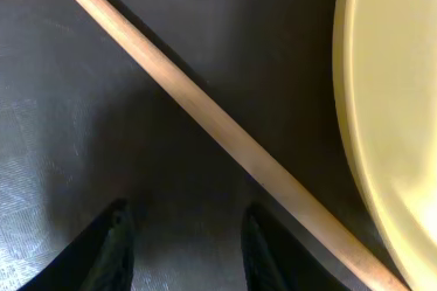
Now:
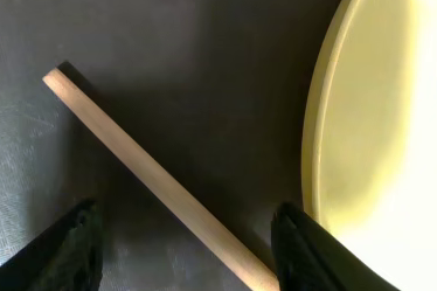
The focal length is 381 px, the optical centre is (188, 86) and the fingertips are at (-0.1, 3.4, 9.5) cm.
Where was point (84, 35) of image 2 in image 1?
out of view
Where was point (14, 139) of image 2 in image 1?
[31, 43]
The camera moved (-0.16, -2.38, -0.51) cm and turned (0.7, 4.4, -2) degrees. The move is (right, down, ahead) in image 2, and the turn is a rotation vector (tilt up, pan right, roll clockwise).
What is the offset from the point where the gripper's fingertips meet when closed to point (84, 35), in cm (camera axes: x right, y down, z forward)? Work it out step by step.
In image 1: out of view, so can't triangulate
Estimated depth ~ 9.6 cm
Right of the camera = (x - centre x) * depth / focal length = (84 - 188) * 9.6 / 381 = -2.6 cm
Down from the camera = (y - centre y) * depth / focal length = (35 - 86) * 9.6 / 381 = -1.3 cm
Offset = (right, down, depth) - fingertips = (-2.6, -1.3, 9.6) - (-0.1, 3.4, 9.5) = (-2.5, -4.7, 0.1) cm
Would the fingertips close on that exact spot? no
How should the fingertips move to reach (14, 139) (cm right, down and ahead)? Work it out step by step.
In image 1: (31, 43)
Lens distortion: small
Corrected for the turn = (31, 43) rotated by (-0.7, -4.4, 2) degrees = (-3, 40)
Shift in y = 40 - 139 = -99 px
Pixels from centre = 40 - 86 = -46 px
Depth = (focal length * move down - pixels from centre * move ahead) / shift = (381 * (-2.38) - (-46) * (-0.51)) / (-99) = (-906.78 - 23.46) / (-99) = -930.24 / (-99) = 9.4 cm
Right of the camera = (x - centre x) * depth / focal length = (14 - 188) * 9.4 / 381 = -4.3 cm
Down from the camera = (y - centre y) * depth / focal length = (139 - 86) * 9.4 / 381 = 1.3 cm
Offset = (right, down, depth) - fingertips = (-4.3, 1.3, 9.4) - (-0.1, 3.4, 9.5) = (-4.2, -2.1, -0.1) cm
Would the fingertips close on that exact spot? no
